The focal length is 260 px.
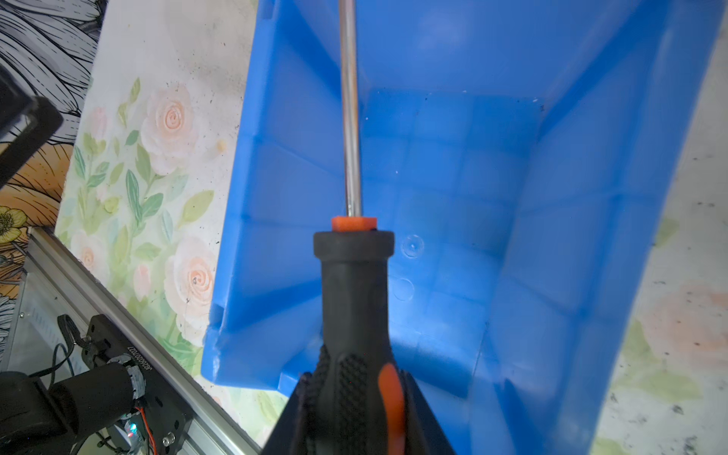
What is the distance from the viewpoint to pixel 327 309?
0.239 ft

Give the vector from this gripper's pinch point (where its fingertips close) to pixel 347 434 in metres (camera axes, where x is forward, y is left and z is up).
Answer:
(-0.029, 0.001, 0.003)

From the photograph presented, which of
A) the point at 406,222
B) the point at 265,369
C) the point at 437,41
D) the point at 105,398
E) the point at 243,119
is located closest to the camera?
the point at 243,119

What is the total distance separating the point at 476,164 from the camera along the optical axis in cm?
18.2

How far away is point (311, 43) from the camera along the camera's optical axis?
0.426ft

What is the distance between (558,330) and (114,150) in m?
0.47

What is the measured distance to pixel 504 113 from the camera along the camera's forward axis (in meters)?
0.17

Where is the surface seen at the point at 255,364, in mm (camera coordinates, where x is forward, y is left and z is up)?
(153, 61, -71)

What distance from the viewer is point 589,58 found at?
0.11 m

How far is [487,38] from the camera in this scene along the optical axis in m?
0.13

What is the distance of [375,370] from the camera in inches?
2.77

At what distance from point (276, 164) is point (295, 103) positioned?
0.103 ft

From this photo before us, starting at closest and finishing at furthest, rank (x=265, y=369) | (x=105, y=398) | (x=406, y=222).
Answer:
(x=265, y=369)
(x=406, y=222)
(x=105, y=398)

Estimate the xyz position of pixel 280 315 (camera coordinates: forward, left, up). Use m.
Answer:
(0.164, 0.050, -0.047)

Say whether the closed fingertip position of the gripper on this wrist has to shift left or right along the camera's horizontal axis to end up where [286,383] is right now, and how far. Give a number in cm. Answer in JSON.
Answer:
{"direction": "left", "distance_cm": 4.9}

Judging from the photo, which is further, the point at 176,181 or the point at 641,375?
the point at 176,181

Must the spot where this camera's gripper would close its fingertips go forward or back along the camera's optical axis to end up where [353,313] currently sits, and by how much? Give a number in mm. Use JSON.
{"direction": "back", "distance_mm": 24}

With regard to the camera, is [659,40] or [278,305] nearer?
[659,40]

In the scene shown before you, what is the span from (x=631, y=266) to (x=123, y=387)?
41.7cm

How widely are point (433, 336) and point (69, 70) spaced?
588 mm

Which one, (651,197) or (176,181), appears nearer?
(651,197)

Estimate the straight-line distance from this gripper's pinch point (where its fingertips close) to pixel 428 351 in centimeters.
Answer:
12.0

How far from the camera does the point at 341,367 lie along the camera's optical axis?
0.07m

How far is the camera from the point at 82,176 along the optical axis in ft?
1.16

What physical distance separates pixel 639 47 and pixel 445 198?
0.381 ft

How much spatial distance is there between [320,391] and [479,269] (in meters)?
0.15

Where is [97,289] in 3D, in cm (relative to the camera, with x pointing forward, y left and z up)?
(34.3, 35.1, -6.5)
